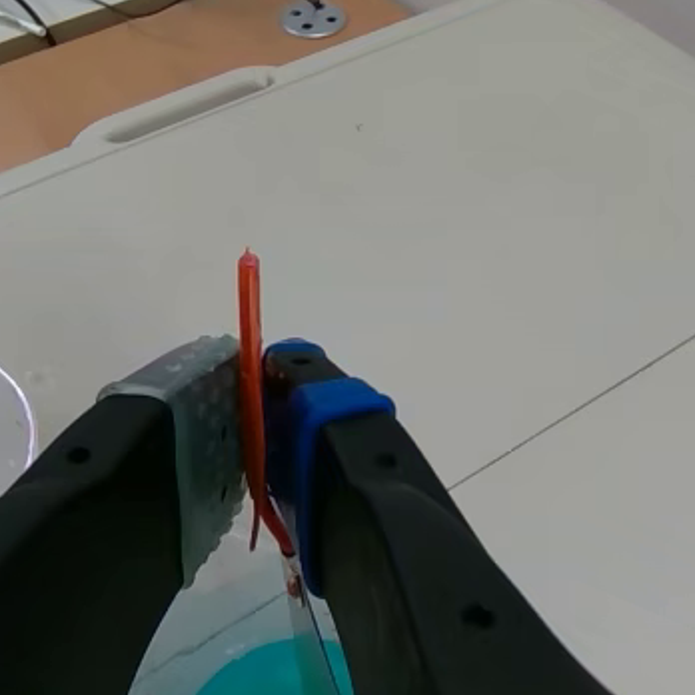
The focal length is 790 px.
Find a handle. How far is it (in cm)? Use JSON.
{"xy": [196, 100], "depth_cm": 45.4}
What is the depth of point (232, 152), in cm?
41.3
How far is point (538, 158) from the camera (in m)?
0.411
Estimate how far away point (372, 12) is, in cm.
87.8
